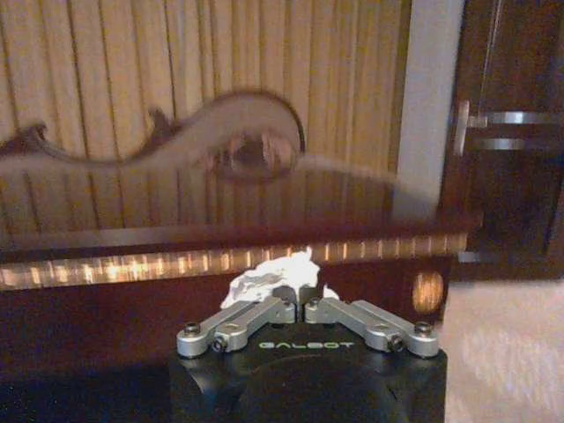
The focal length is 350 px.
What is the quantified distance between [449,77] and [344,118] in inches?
34.79

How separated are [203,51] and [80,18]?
72.6 centimetres

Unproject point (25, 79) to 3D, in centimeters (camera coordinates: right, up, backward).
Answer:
(-152.1, 80.7, -205.3)

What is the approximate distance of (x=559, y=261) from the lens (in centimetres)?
200.6

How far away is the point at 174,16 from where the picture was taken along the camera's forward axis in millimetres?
2147

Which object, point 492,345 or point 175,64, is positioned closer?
point 492,345

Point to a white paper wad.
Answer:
(269, 276)

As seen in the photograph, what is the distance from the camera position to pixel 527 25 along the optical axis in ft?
5.475

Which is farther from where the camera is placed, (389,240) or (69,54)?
(69,54)

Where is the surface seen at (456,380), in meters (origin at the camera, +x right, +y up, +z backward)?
(0.661, -0.616, -1.259)

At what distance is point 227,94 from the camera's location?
1873 millimetres

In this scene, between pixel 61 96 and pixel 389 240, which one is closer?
pixel 389 240

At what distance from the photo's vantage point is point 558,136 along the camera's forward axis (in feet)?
5.902

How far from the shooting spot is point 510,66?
1710 mm

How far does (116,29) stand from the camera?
2.099m

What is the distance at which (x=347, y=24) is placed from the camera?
2.435m

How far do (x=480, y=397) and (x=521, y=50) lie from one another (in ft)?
5.303

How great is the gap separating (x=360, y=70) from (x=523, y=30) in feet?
3.474
